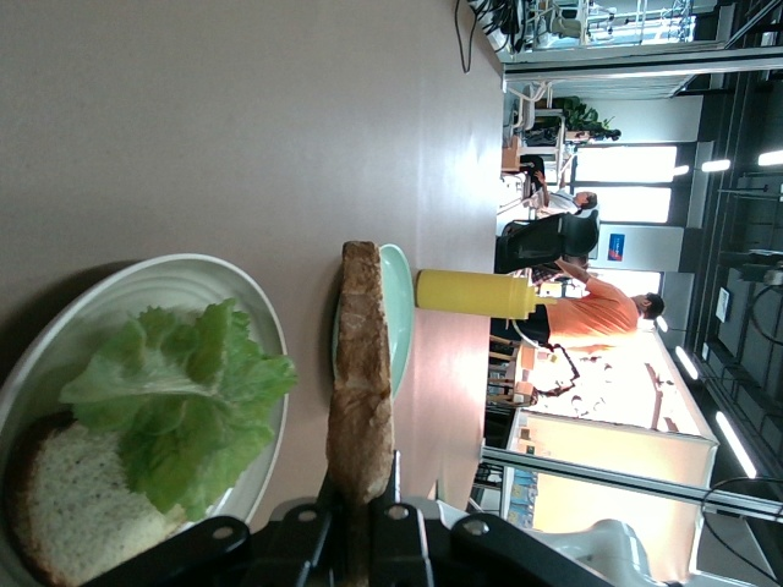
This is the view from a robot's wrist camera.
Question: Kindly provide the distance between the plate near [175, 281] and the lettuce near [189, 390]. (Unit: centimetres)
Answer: roughly 7.1 centimetres

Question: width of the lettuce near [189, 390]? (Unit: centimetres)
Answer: It measures about 10.0 centimetres.

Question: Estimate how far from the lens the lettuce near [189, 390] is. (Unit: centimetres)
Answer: About 23.5 centimetres from the camera.

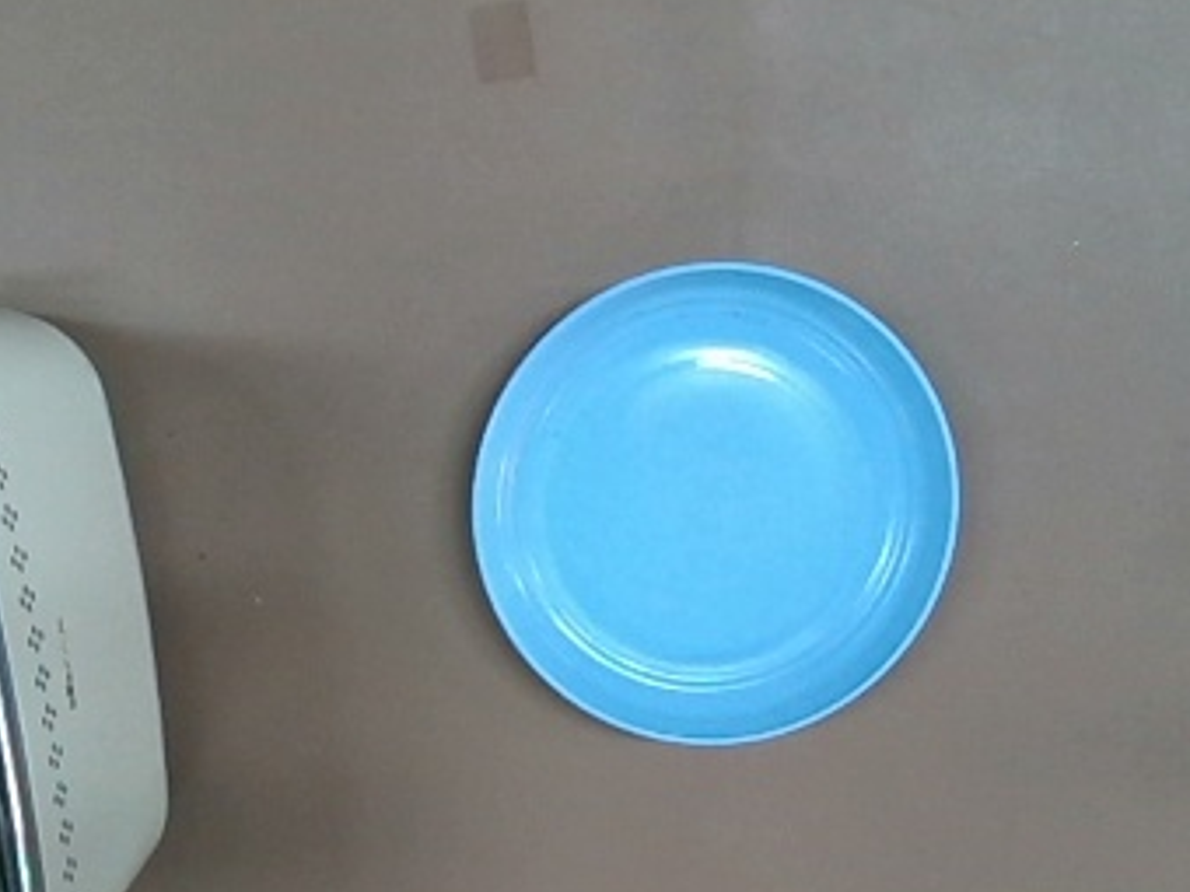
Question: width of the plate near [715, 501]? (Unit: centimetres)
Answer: It measures about 19.9 centimetres.

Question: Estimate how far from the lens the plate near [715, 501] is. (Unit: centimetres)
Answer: About 56.6 centimetres from the camera.

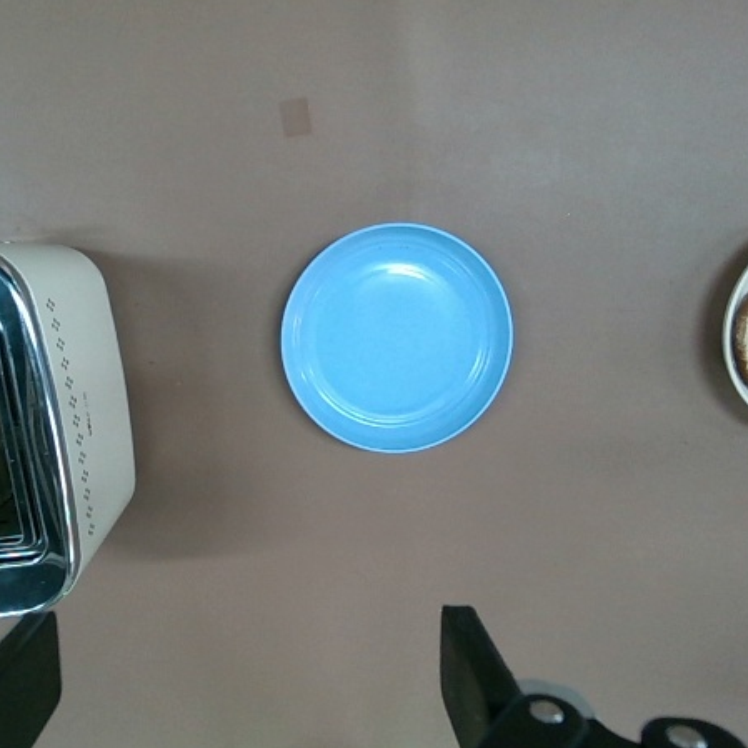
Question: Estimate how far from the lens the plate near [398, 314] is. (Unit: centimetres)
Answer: About 56.1 centimetres from the camera.

